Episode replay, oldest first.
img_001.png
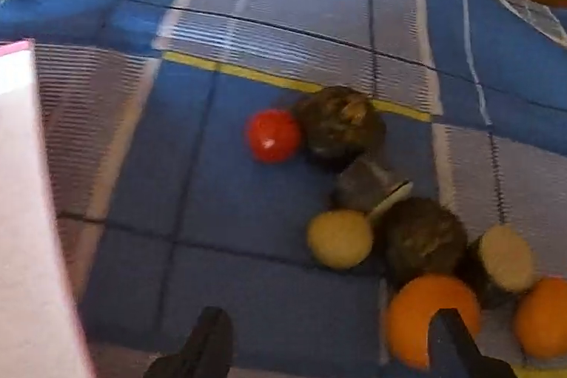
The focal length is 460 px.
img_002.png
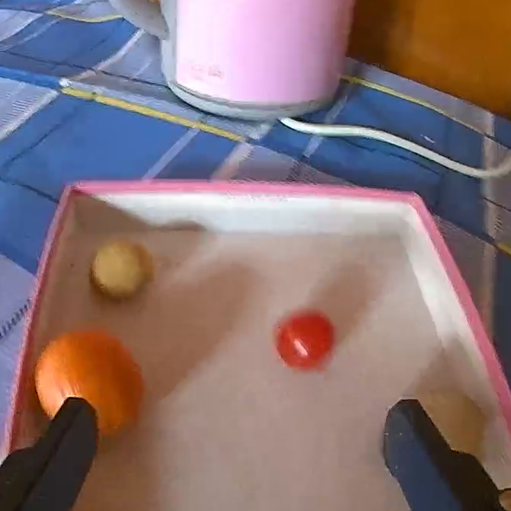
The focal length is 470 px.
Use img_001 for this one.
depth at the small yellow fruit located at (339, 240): 19.1 cm
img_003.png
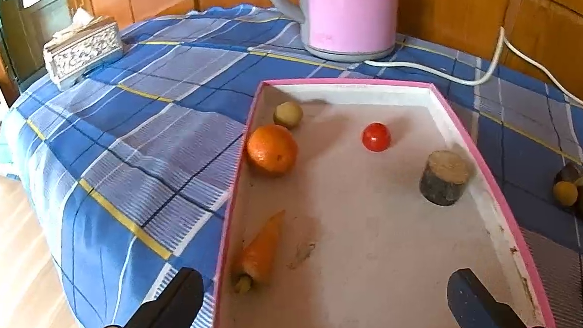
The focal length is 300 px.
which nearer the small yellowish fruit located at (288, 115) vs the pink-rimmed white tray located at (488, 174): The pink-rimmed white tray
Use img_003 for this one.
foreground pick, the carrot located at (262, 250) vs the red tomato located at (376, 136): The carrot
